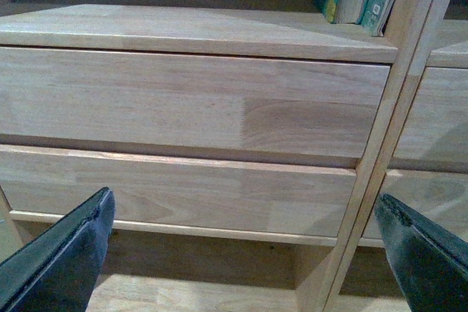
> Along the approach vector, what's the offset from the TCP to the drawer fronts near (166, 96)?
The fingertips would draw level with the drawer fronts near (166, 96) after a forward move of 0.31 m.
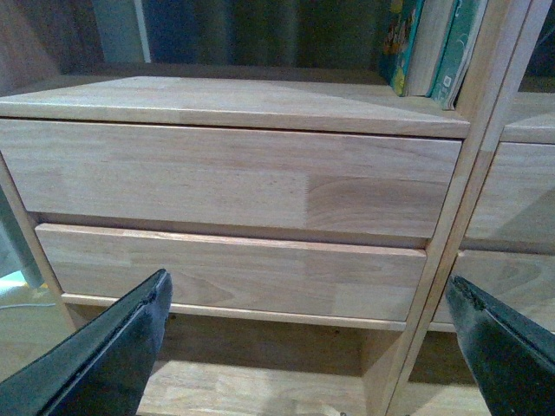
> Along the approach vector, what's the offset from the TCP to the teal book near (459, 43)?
The fingertips would draw level with the teal book near (459, 43) after a forward move of 0.35 m.
